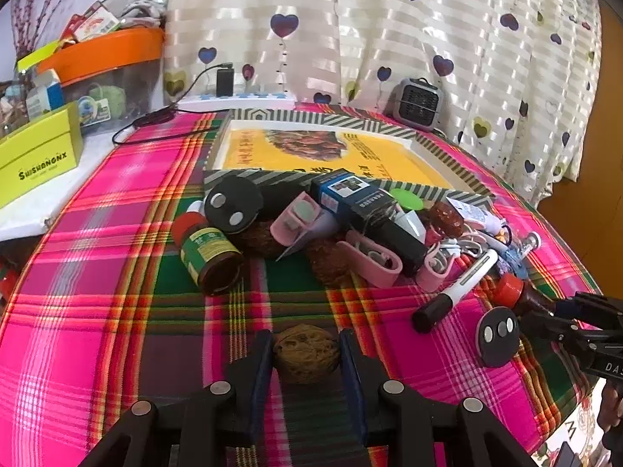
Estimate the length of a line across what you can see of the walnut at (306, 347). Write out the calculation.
Physical span ≈ 2.6 cm
Opposite edges: (306, 324), (306, 384)
Span in the image = 384 - 324 = 60 px
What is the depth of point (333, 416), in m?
0.12
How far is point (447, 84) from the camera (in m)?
0.53
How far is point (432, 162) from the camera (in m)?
0.37
